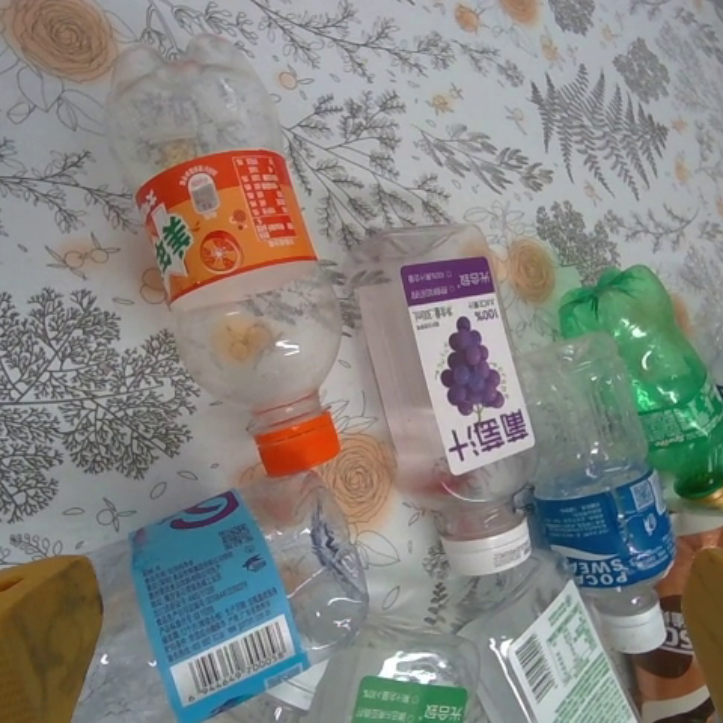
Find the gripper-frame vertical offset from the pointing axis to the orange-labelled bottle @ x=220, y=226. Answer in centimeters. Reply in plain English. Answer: In the gripper's own frame, the vertical correction needed to align with the orange-labelled bottle @ x=220, y=226 is 2.8 cm up.
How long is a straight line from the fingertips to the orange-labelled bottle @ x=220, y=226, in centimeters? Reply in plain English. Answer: Right now, the orange-labelled bottle @ x=220, y=226 is 14.2 cm from the gripper tips.
